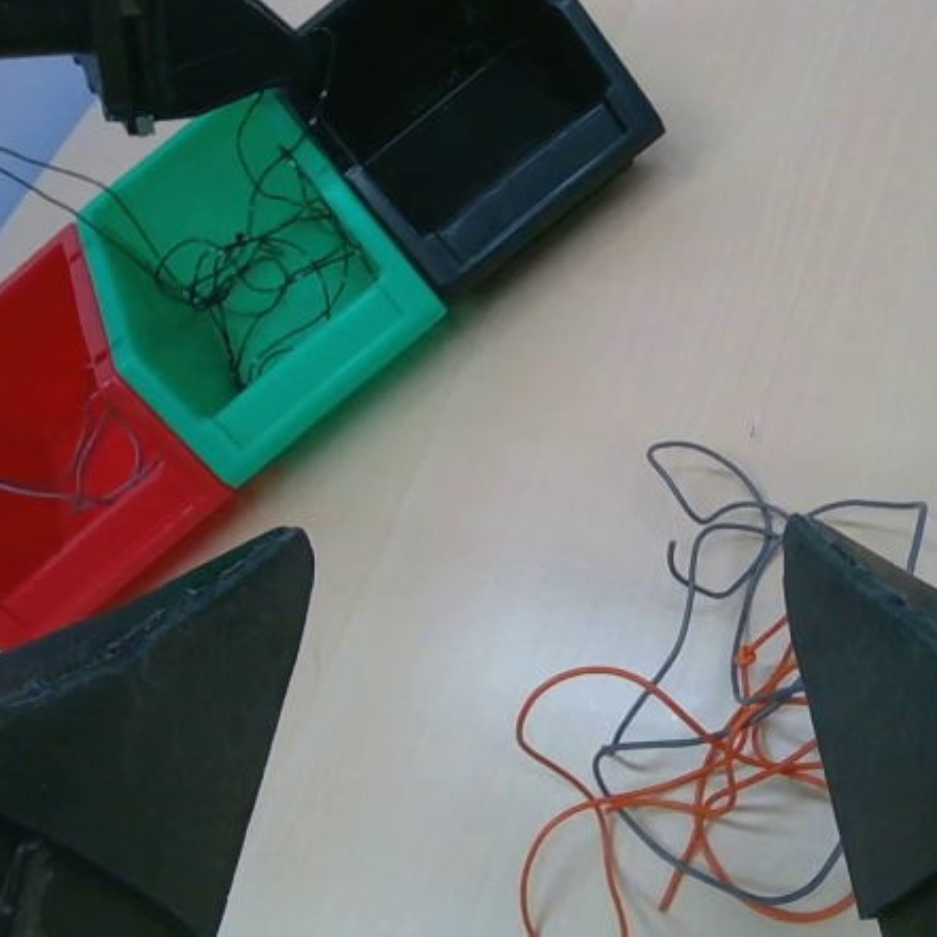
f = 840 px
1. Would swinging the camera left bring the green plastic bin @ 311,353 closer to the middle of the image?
yes
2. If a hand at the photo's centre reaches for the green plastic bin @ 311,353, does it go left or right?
left
